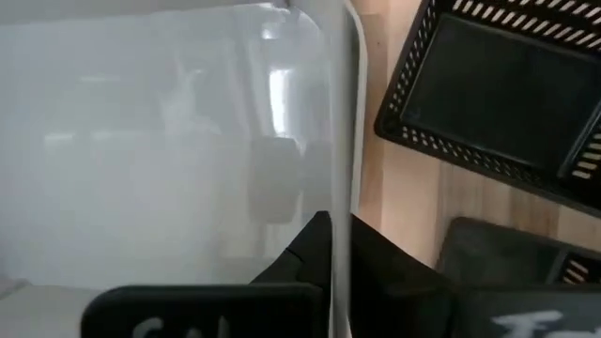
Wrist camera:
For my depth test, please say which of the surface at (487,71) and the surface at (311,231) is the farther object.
The surface at (487,71) is further away.

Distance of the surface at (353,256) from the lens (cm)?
About 7.7 centimeters from the camera.

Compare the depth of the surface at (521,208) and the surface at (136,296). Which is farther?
The surface at (521,208) is the farther one.

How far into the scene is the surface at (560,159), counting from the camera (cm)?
I'd estimate 22.2 centimeters.

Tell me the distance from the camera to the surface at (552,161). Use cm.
22.4 centimeters from the camera.

